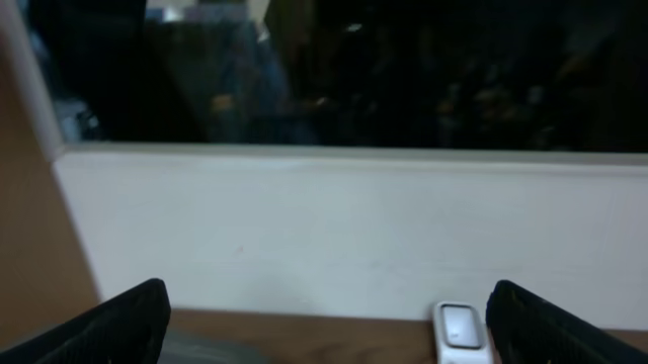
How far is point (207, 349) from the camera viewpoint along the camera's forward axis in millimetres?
350

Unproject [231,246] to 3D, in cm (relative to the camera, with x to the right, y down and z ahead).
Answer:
(-19.5, 13.1, 67.5)

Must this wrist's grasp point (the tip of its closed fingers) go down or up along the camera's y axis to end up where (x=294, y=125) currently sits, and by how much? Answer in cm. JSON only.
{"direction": "up", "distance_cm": 13.9}

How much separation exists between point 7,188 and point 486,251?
0.85 metres

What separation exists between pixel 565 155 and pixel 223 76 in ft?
2.08

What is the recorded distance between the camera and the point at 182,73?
0.59m

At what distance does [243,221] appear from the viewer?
650mm

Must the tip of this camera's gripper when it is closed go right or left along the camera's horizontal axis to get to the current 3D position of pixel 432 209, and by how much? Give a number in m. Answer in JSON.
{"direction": "right", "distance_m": 0.199}

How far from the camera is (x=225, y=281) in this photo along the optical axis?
0.71 meters

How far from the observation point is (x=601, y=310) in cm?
67.4

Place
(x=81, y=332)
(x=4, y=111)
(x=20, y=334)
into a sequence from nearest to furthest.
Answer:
(x=81, y=332) → (x=4, y=111) → (x=20, y=334)

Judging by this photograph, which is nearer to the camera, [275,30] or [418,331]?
[275,30]

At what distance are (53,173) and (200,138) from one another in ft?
0.93

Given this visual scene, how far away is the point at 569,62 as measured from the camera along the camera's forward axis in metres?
0.54

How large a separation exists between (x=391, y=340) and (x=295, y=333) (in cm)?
20.0

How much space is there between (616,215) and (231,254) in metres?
0.73

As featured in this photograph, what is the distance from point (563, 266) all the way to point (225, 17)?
0.78 meters

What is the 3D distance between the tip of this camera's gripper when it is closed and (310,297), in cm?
65.7

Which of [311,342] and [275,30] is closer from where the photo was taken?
[275,30]

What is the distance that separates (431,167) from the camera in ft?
1.91

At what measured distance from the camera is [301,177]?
1.983 ft

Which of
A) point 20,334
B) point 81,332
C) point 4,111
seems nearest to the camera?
point 81,332

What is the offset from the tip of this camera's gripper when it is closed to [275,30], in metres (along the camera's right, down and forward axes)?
(-0.083, -0.289, 0.455)

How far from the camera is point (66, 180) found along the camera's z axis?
2.100ft

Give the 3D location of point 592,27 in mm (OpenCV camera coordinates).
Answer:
(424, -246, 517)

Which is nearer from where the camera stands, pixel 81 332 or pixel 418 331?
pixel 81 332

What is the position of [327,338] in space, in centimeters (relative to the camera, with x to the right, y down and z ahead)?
(0.3, 32.3, 67.9)
